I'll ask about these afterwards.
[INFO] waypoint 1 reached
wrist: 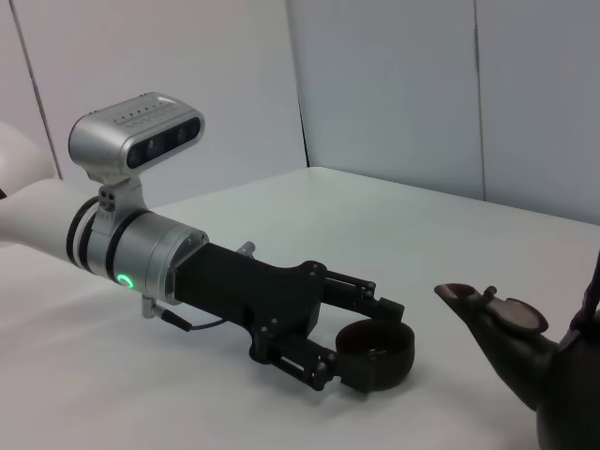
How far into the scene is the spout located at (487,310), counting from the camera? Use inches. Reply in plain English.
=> Around 10 inches.
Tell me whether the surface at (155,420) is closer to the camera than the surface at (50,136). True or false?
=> true
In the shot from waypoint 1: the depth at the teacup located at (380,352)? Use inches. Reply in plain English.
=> Close to 15 inches.
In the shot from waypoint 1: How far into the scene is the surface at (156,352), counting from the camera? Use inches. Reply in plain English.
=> The camera is 17 inches from the surface at (156,352).
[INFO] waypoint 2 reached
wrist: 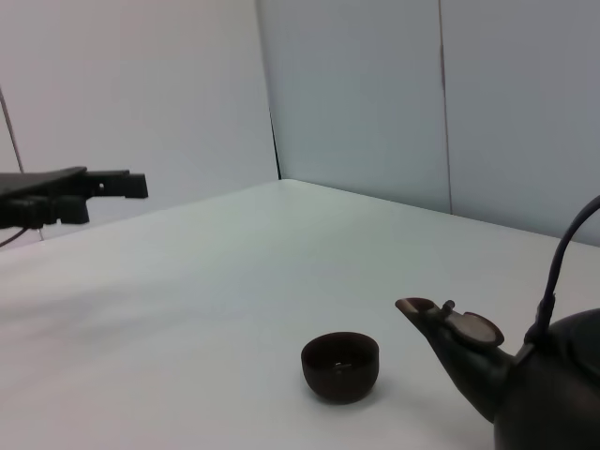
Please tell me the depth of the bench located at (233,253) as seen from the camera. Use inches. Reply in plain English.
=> Estimated at 26 inches.
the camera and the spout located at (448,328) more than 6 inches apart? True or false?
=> true
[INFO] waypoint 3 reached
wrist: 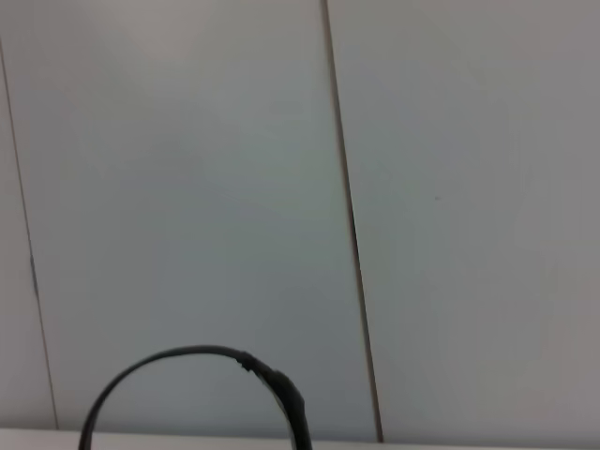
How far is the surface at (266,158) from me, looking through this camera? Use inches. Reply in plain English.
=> The camera is 21 inches from the surface at (266,158).
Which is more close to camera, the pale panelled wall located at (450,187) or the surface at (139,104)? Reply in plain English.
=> The pale panelled wall located at (450,187) is closer.
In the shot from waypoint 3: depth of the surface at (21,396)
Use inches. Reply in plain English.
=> Close to 27 inches.
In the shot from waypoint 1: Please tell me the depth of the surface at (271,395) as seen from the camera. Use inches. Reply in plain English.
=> I'd say 15 inches.
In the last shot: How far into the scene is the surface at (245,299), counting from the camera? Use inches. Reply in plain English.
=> Approximately 22 inches.
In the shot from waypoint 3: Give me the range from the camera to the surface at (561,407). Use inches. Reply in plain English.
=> I'd say 19 inches.
